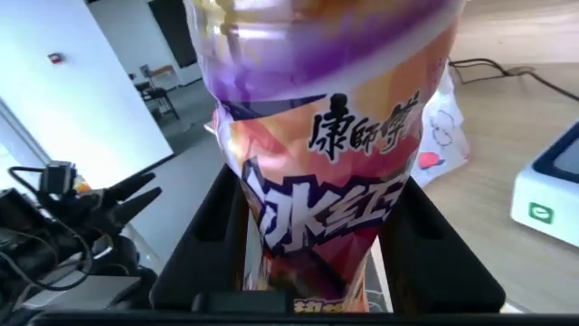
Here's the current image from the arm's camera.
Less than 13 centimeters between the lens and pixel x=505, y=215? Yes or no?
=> no
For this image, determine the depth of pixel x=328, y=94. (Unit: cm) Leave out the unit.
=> 5.9
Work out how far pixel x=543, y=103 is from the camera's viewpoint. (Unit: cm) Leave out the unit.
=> 42.4
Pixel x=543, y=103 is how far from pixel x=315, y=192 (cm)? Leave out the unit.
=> 51.3
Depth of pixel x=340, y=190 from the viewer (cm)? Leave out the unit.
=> 7.3
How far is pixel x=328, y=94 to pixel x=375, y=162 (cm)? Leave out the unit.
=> 2.3
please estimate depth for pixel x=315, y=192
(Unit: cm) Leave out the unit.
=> 7.3
